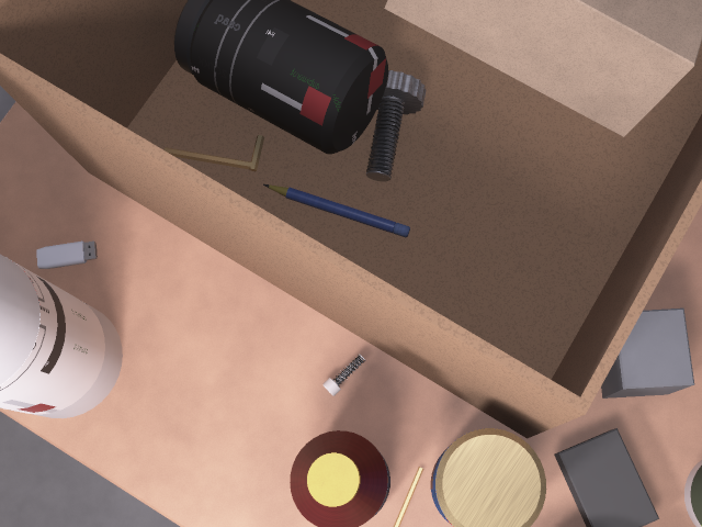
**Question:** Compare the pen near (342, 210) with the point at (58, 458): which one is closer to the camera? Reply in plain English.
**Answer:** The nearer one is the pen near (342, 210).

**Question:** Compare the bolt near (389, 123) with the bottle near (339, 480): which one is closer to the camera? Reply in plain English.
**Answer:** The nearer one is the bottle.

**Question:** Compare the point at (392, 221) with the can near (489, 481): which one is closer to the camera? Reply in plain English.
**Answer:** The nearer one is the can near (489, 481).

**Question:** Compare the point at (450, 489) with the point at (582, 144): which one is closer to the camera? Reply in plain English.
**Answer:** The nearer one is the point at (450, 489).

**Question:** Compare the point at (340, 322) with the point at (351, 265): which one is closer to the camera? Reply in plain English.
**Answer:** The nearer one is the point at (351, 265).

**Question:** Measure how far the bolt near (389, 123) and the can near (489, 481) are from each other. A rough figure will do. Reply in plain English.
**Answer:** About 11 inches.

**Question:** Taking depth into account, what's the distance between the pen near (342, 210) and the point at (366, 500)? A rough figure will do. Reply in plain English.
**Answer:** I'd say 9 inches.

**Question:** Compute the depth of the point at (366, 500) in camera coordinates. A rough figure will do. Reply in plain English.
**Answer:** 21 inches.

